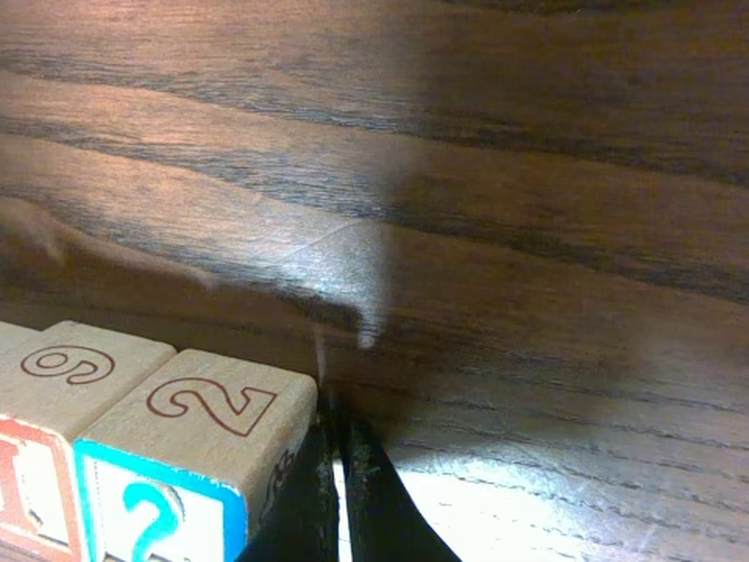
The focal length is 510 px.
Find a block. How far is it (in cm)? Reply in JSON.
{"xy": [183, 455], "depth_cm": 7.3}
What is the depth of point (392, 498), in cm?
6.5
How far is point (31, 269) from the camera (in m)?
0.11
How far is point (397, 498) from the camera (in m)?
0.07
